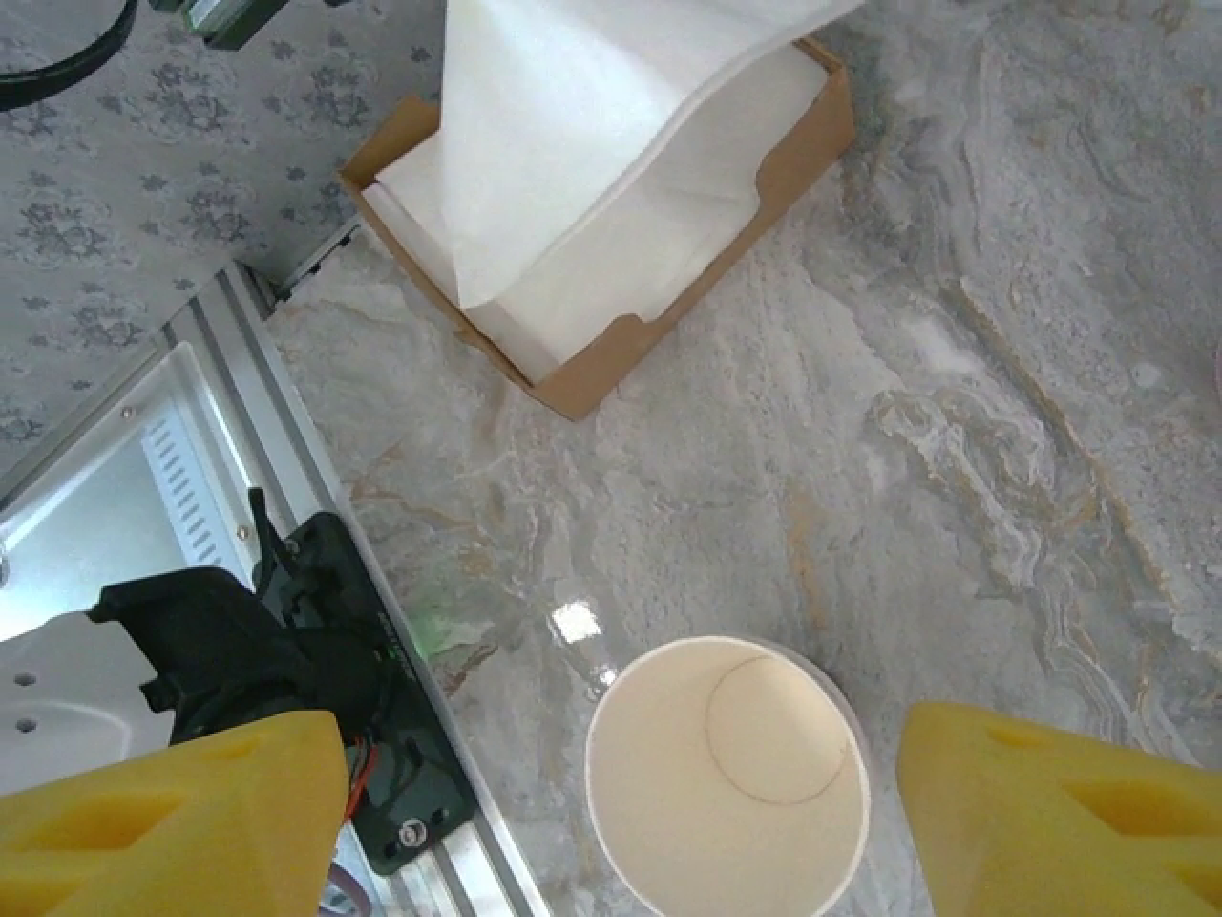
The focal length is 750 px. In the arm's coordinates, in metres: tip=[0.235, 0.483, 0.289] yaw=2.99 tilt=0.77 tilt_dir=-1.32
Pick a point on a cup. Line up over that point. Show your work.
Cup: at (724, 774)
Going straight down, the gripper lands at: (834, 672)
Error right in the image ~ -0.048 m
Error up in the image ~ -0.042 m
Image right, in the arm's axes = (cos(yaw), sin(yaw)) = (cos(2.99), sin(2.99)) = (-0.989, 0.151)
Image up, in the arm's axes = (-sin(yaw), cos(yaw)) = (-0.151, -0.989)
Move = error right * image right + error up * image up = -0.048 * (-0.989, 0.151) + (-0.042) * (-0.151, -0.989) = (0.054, 0.034) m
Target = tip + move = (0.235, 0.483) + (0.054, 0.034) = (0.289, 0.517) m
Distance to move = sqrt(0.054**2 + 0.034**2) = 0.064 m
Lined up before the move (within 0.02 m)? 0.064 >= 0.02, so no
